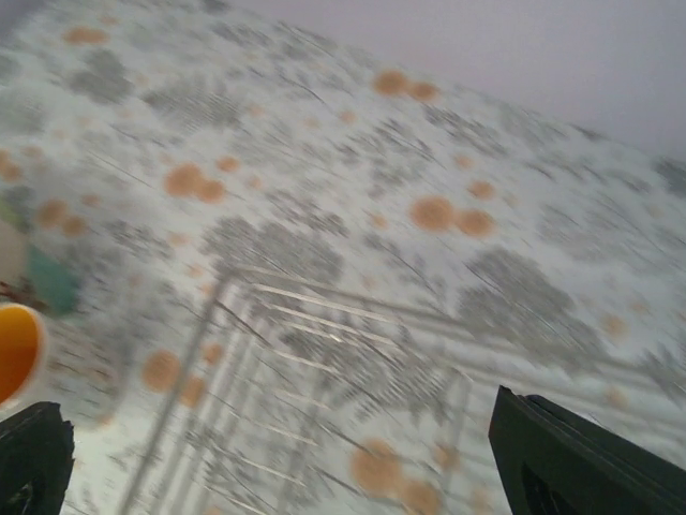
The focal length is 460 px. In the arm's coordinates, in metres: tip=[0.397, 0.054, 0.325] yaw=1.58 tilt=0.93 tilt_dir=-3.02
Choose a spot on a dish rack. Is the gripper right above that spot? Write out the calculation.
Dish rack: at (347, 376)
Spot straight below the gripper: (353, 481)
Offset right in the image ≈ 0.000 m
Offset up in the image ≈ 0.084 m
Image right, in the arm's axes = (cos(yaw), sin(yaw)) = (cos(1.58), sin(1.58)) = (-0.009, 1.000)
Image up, in the arm's axes = (-sin(yaw), cos(yaw)) = (-1.000, -0.009)
Move = offset right × image right + offset up × image up = 0.000 × (-0.009, 1.000) + 0.084 × (-1.000, -0.009) = (-0.084, -0.001) m
New position = tip + move = (0.397, 0.054) + (-0.084, -0.001) = (0.313, 0.053) m
Distance to move = √((-0.084)² + (-0.001)²) = 0.084 m
Lined up (within 0.02 m)? 0.084 ≥ 0.02, so no
